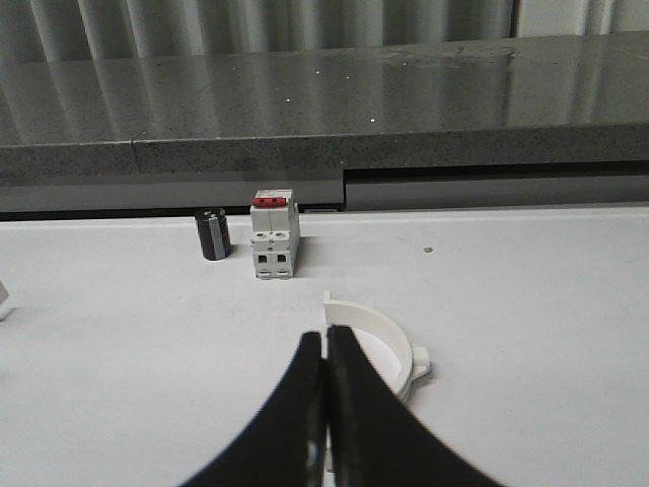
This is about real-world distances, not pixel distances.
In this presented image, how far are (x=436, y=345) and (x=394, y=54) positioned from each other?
71.4 cm

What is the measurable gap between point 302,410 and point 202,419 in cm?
27.7

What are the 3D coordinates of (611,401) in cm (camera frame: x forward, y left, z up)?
(32.3, -18.6, -10.8)

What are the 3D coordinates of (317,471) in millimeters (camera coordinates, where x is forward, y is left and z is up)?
(65, 0, -31)

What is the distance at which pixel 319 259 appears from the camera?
19.55 inches

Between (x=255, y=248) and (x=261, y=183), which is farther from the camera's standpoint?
(x=261, y=183)

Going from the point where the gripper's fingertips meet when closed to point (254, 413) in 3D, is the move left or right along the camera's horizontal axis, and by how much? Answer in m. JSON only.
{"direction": "left", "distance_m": 0.047}

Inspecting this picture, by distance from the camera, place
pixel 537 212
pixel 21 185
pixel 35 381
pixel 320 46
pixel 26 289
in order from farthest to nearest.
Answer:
pixel 320 46 > pixel 21 185 > pixel 537 212 > pixel 26 289 > pixel 35 381

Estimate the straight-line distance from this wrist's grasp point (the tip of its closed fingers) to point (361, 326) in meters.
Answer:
0.283

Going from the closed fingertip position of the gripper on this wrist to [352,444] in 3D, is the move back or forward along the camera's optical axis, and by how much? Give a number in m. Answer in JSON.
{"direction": "back", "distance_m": 0.044}

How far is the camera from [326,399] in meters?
0.092

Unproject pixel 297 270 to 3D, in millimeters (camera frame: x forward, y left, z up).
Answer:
(480, 23, -37)

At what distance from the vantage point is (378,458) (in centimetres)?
6.6

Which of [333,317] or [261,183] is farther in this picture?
[261,183]

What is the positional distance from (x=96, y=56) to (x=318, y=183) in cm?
81.6

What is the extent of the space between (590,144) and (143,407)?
47.5cm

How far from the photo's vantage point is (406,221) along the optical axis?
0.554 metres

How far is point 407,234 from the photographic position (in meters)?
0.529

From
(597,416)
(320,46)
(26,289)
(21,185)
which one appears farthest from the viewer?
(320,46)

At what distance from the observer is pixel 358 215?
57.6 centimetres

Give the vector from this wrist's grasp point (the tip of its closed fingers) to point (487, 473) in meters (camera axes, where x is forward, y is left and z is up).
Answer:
(0.167, -0.090, -0.104)

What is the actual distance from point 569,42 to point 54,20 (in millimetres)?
1070

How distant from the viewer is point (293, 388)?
8.6 cm

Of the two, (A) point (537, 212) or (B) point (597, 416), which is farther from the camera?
(A) point (537, 212)

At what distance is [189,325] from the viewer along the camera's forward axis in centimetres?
41.6

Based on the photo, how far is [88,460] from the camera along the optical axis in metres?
0.307

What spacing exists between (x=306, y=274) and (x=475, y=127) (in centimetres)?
23.1
